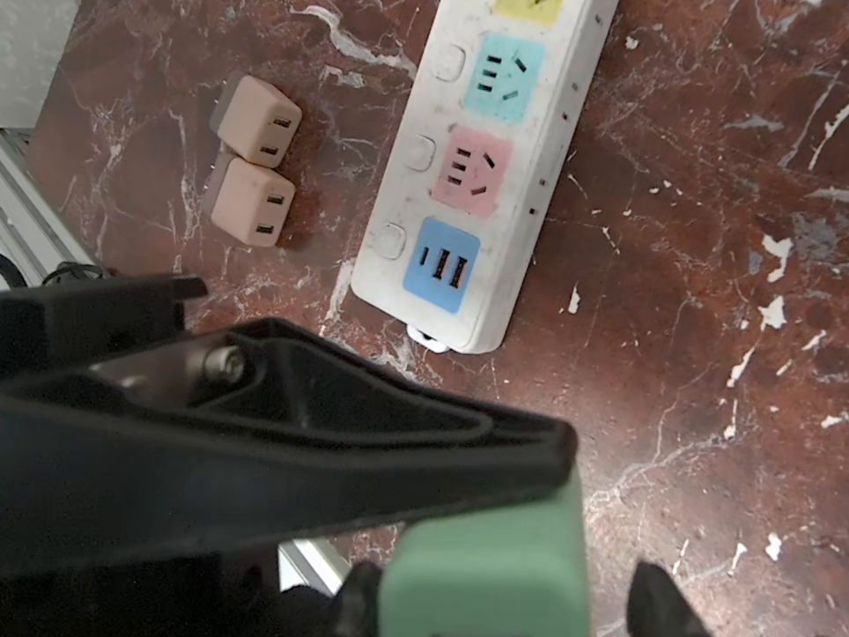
[request] If the camera were focused on the light green plug @ (483,584), would switching to the blue socket block @ (447,250) mean focusing farther away?
1: no
2: yes
[reply] 2
[request] In top-left-origin pixel coordinates, would checking whether the y of the blue socket block @ (447,250) exceeds the y of the light green plug @ (483,584) return true?
1: yes
2: no
[reply] 2
